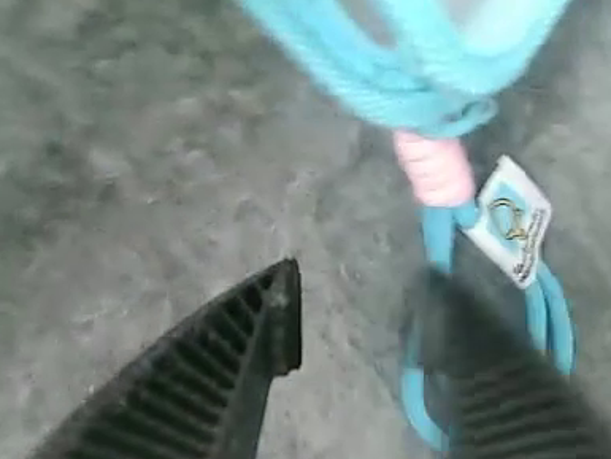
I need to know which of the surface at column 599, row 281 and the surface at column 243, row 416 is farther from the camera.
the surface at column 599, row 281
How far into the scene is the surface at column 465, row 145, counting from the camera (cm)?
20.8 centimetres
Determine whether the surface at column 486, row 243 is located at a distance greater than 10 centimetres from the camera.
yep
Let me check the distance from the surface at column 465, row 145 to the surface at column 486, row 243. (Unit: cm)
3.0 centimetres
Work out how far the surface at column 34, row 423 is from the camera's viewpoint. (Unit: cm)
20.2 centimetres
